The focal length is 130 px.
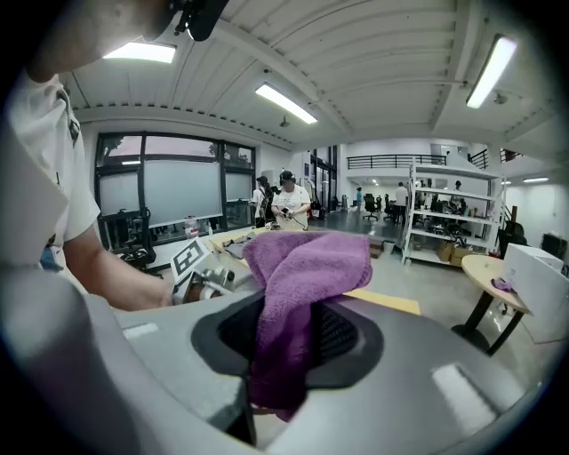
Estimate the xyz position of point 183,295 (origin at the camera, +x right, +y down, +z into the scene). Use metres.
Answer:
(-0.140, 0.094, 0.142)

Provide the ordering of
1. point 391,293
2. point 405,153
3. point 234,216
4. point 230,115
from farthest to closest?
point 405,153 → point 234,216 → point 230,115 → point 391,293

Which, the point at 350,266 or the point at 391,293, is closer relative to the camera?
the point at 350,266

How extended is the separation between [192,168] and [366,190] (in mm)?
8114

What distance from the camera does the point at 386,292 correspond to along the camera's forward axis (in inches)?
58.63

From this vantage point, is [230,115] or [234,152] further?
[234,152]

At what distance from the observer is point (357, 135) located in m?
2.691

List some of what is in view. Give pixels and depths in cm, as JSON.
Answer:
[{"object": "cloth", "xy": [298, 292], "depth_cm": 7.9}]

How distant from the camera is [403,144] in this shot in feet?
17.550

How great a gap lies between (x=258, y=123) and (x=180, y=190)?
2.211 m

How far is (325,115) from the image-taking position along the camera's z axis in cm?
222.9

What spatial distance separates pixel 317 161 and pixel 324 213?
2445mm

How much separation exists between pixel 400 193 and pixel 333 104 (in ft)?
12.202

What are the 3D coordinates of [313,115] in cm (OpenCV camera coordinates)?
(41.0, -179.6, 182.8)

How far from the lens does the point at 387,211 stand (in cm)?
491.3

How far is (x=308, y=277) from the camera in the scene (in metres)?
0.085

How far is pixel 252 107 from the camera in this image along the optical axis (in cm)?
197.6

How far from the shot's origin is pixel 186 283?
0.494 feet
